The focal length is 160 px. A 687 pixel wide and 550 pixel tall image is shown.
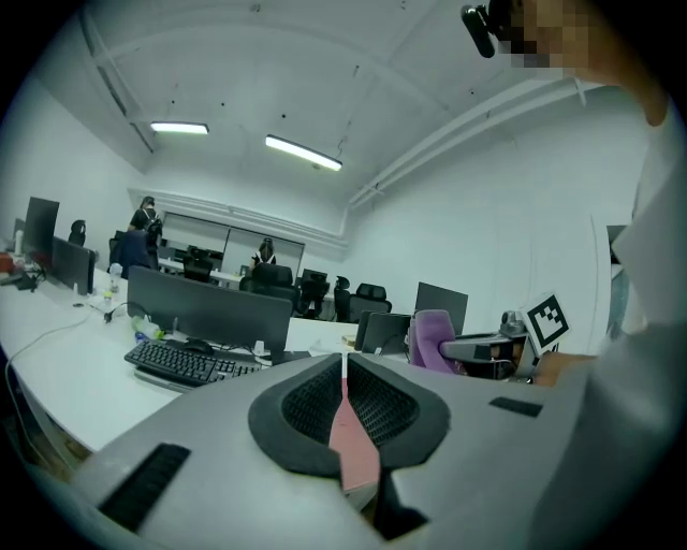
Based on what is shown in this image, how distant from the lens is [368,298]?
1898 mm

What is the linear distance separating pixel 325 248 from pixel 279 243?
1.11 m

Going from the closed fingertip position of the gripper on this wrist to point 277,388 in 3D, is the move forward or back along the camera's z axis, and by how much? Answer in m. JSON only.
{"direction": "back", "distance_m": 0.047}

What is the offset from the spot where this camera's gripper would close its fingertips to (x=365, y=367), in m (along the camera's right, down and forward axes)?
(0.004, 0.001, -0.024)

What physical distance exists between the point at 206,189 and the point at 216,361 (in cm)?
379.6

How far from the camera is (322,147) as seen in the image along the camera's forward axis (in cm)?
243.2

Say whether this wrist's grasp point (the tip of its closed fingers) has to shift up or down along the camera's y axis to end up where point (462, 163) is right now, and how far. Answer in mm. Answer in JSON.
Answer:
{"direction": "up", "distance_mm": 1374}

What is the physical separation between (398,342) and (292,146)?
2.67 meters

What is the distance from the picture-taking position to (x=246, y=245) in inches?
130.21

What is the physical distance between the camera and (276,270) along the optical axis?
1323 mm

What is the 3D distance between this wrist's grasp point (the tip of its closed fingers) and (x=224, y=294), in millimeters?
681

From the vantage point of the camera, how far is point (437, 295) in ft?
2.93

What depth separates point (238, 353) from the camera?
1.744 feet

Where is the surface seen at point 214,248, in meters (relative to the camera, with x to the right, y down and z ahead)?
(-2.939, -0.581, 3.024)

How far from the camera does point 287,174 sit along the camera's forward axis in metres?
3.05

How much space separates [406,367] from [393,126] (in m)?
2.90

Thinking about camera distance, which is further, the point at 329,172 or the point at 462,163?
the point at 329,172

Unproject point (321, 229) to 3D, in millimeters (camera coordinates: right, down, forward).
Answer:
(-493, -930, 3230)

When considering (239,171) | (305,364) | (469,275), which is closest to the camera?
(305,364)

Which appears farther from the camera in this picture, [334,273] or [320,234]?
[334,273]

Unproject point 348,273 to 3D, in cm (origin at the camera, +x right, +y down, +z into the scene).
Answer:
(6.4, -2.8, 367.4)

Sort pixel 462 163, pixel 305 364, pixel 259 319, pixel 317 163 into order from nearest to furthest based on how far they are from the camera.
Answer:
pixel 305 364
pixel 259 319
pixel 462 163
pixel 317 163

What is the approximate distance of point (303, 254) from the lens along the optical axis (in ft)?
12.22

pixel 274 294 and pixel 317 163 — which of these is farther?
pixel 317 163

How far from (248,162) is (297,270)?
266.2 centimetres

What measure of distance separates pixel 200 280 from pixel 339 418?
2804 millimetres

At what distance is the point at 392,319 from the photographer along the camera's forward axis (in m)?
0.88
